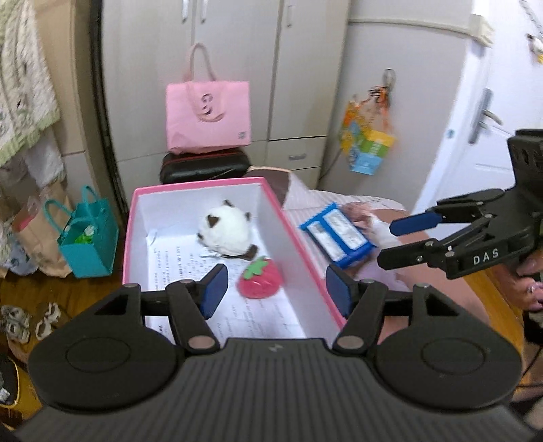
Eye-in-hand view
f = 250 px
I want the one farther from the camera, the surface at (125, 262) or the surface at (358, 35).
I think the surface at (358, 35).

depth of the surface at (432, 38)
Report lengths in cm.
58.0 centimeters, roughly.

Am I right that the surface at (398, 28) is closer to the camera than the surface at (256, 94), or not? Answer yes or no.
Yes.

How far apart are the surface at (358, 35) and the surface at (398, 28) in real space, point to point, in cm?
I get 27.4 centimeters.

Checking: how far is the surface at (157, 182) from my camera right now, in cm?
About 105.6 centimeters from the camera.

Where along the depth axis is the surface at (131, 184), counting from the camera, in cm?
100.2 centimeters from the camera.

